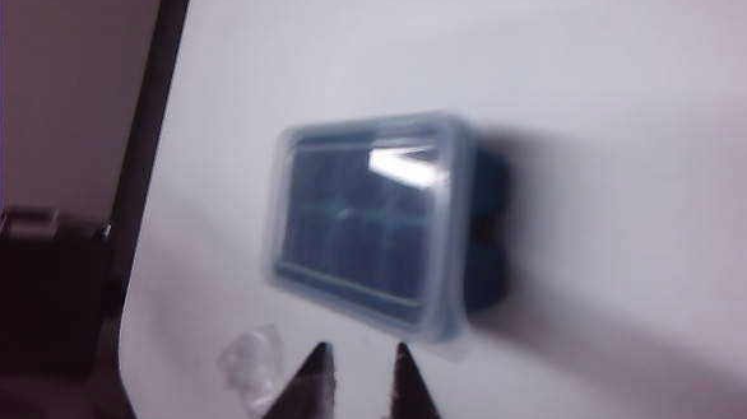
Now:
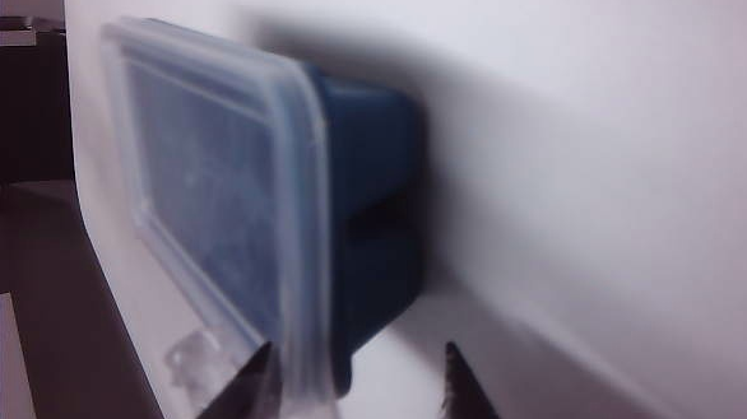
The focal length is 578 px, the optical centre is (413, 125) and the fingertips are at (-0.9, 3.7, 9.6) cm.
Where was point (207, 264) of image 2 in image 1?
[344, 272]
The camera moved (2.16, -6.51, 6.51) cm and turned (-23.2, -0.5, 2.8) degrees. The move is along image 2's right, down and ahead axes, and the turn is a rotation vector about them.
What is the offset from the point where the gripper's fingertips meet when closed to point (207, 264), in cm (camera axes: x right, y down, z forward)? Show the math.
Match in image 1: (344, 272)
Lens distortion: small
Without the rotation = (344, 272) rotated by (23.2, 0.5, -2.8) degrees = (352, 37)
Parallax in y = 37 − 264 = -227 px
Pixels from centre = 37 − 125 = -88 px
Depth = (focal length × move down − pixels from centre × move ahead) ÷ parallax = (578 × (-6.51) − (-88) × 6.51) ÷ (-227) = (-3762.78 − (-572.88)) ÷ (-227) = -3189.9 ÷ (-227) = 14.1 cm
Right of the camera = (x − centre x) × depth ÷ focal length = (207 − 413) × 14.1 ÷ 578 = -5.0 cm
Down from the camera = (y − centre y) × depth ÷ focal length = (264 − 125) × 14.1 ÷ 578 = 3.4 cm
From the fingertips = (right, down, depth) − fingertips = (-5.0, 3.4, 14.1) − (-0.9, 3.7, 9.6) = (-4.1, -0.3, 4.5) cm
Would closing now pinch that exact spot? no
